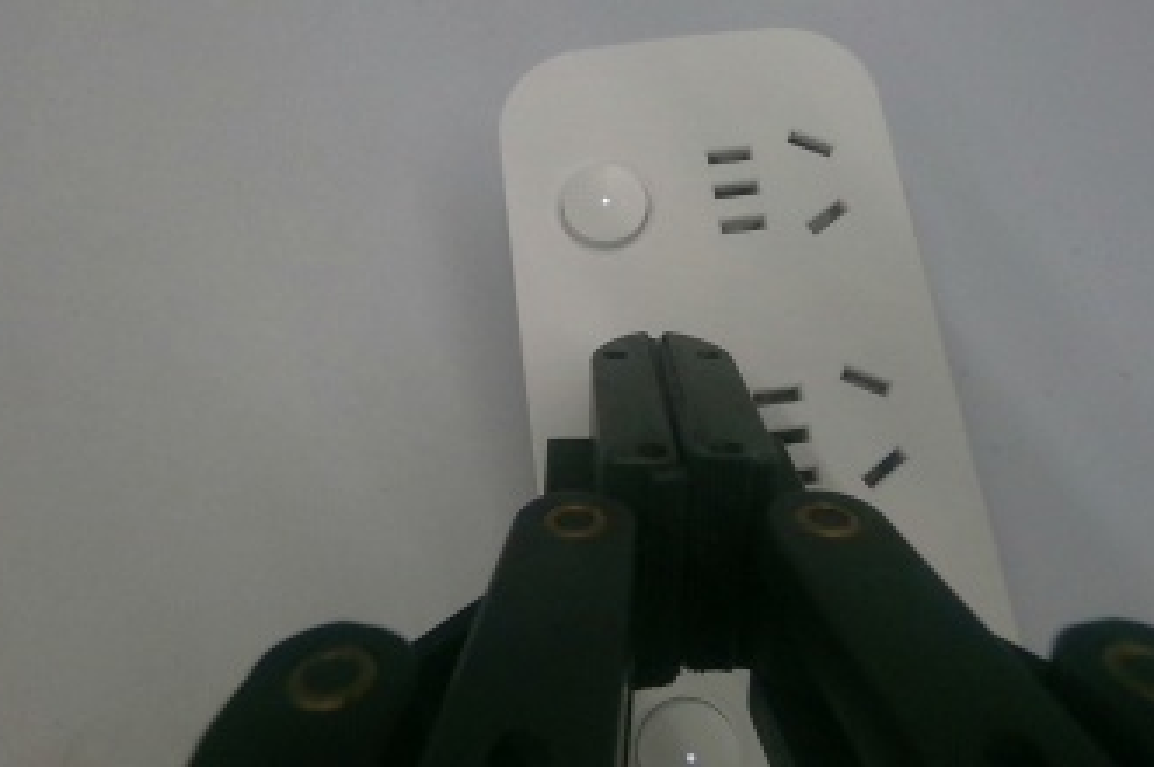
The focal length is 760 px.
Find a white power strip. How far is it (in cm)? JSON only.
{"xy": [712, 224], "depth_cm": 12.5}
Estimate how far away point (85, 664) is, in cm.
13.7
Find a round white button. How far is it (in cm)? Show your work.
Pixel: (604, 196)
Edges: (563, 205), (646, 205)
Apparent span = 646 - 563 = 83 px
Actual span ≈ 1.4 cm
Distance from the camera = focal length × actual span / apparent span = 760 × 1.4 / 83 = 12.8 cm
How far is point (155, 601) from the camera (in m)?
0.140
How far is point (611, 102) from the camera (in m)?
0.132
